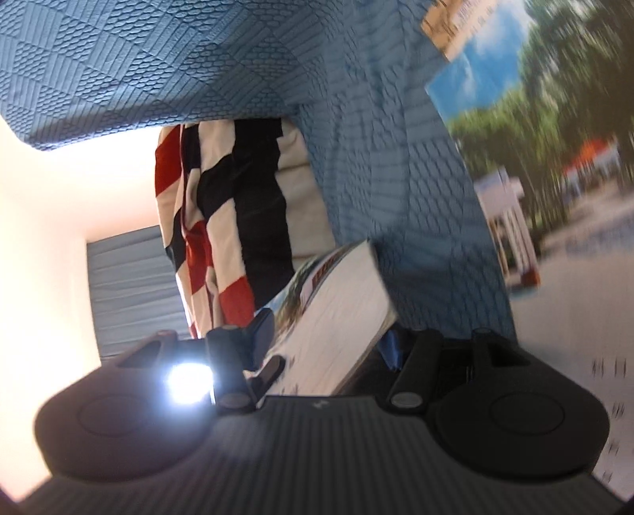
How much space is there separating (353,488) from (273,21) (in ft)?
1.174

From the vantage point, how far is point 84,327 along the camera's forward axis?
7.548ft

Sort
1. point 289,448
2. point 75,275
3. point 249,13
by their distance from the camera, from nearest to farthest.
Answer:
1. point 289,448
2. point 249,13
3. point 75,275

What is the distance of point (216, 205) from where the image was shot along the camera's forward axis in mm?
412

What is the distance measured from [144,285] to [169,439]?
3213 millimetres

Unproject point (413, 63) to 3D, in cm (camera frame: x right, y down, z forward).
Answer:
(5.8, -11.8, 15.1)

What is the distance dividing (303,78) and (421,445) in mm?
377

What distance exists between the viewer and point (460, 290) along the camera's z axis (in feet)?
0.518

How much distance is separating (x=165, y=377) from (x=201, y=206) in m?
0.423

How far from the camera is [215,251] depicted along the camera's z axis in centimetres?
42.3

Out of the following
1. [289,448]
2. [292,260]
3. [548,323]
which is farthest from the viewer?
[292,260]

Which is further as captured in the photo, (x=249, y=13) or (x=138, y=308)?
(x=138, y=308)

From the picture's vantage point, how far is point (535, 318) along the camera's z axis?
8.0cm

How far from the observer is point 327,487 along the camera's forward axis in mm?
36

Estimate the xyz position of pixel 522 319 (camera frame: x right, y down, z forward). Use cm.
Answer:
(7.3, 2.5, 8.5)

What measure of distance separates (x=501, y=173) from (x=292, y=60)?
312 mm

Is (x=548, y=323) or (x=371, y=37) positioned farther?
(x=371, y=37)

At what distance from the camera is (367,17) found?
0.174 m

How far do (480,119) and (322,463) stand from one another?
0.361 feet

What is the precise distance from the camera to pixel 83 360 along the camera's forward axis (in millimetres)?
2140

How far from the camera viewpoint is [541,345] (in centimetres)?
7.7

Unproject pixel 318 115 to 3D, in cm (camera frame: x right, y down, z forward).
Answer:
(-0.3, -16.5, 33.3)

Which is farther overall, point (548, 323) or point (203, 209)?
point (203, 209)
